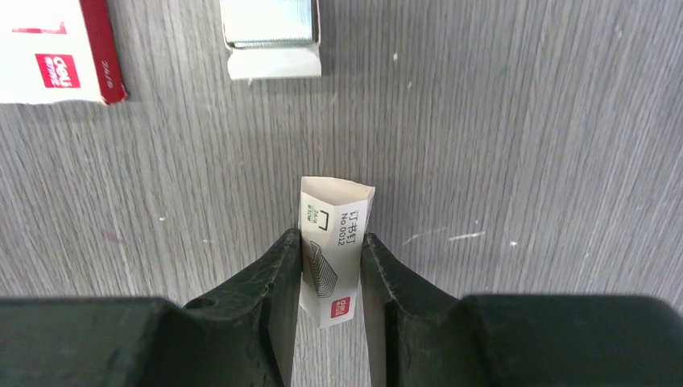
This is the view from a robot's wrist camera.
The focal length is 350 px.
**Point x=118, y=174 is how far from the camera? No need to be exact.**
Depth: 5 in.

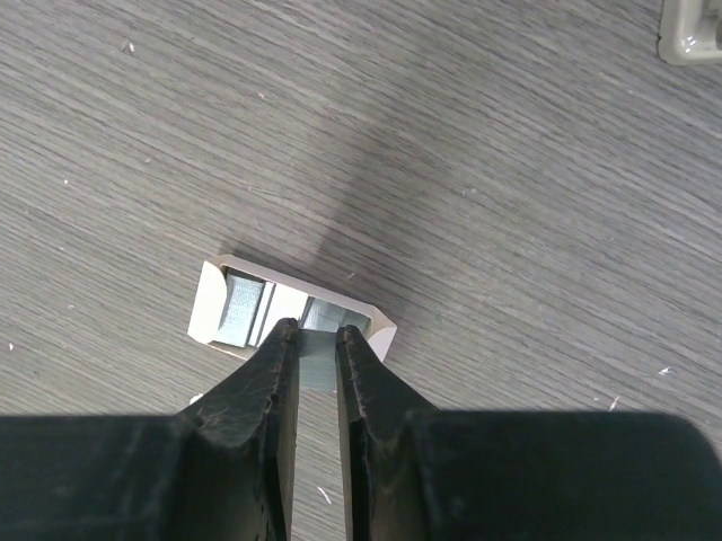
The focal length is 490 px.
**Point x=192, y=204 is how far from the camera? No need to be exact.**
Depth: 7 in.

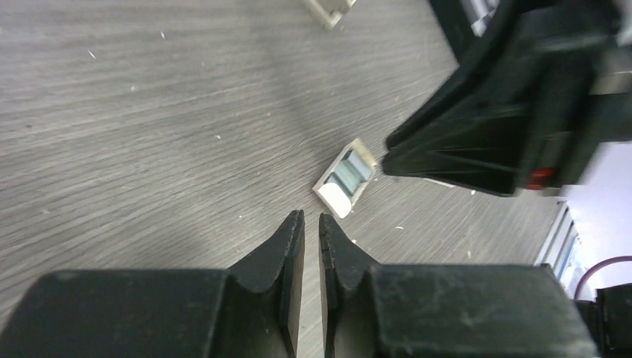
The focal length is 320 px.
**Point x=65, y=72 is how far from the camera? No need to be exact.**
Depth: 6 in.

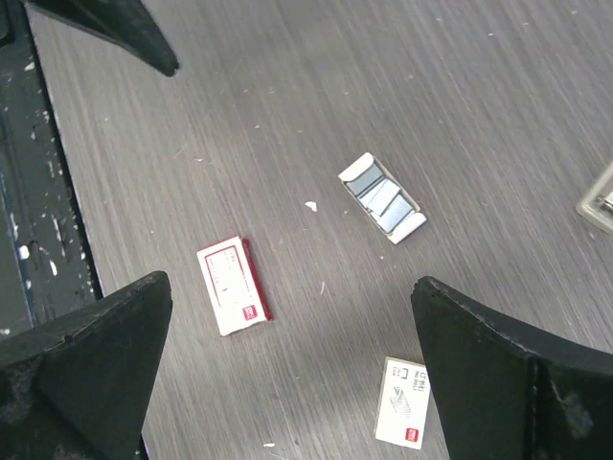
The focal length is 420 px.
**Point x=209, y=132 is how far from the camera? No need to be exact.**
Depth: 14 in.

